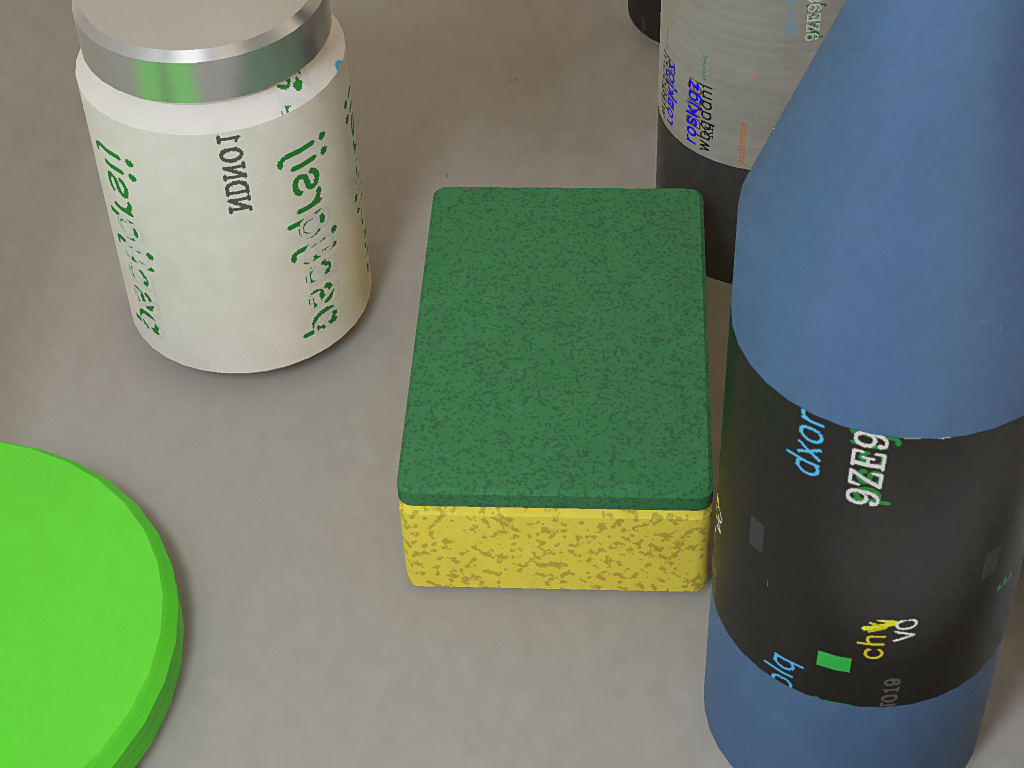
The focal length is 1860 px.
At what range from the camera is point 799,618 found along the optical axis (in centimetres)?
34.8

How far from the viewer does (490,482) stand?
41.1 cm

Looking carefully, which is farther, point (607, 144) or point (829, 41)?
point (607, 144)

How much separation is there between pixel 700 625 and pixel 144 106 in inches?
6.88

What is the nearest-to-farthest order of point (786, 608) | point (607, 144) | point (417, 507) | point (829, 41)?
1. point (829, 41)
2. point (786, 608)
3. point (417, 507)
4. point (607, 144)

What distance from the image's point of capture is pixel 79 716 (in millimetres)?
395

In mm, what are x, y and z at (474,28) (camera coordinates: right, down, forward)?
(-12, -115, 600)

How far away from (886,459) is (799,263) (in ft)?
0.128

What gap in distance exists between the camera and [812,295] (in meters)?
0.296

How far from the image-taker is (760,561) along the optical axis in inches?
13.66

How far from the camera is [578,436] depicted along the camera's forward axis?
1.379 ft

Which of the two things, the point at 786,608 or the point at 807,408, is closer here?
the point at 807,408

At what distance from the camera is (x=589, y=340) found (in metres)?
0.443

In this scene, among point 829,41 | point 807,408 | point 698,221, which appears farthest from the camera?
point 698,221

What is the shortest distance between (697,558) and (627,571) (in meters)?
0.017

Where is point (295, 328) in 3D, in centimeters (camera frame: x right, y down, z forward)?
(-5.5, -1.4, 47.5)

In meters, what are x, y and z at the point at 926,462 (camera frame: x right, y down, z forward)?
(0.069, 0.013, 0.311)

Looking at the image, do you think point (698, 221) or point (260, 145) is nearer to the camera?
point (260, 145)

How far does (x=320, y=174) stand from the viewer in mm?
451

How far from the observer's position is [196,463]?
0.466 m

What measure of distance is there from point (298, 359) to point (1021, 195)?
0.788 ft

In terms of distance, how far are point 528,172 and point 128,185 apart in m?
0.140

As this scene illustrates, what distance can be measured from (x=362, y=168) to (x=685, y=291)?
0.135 meters
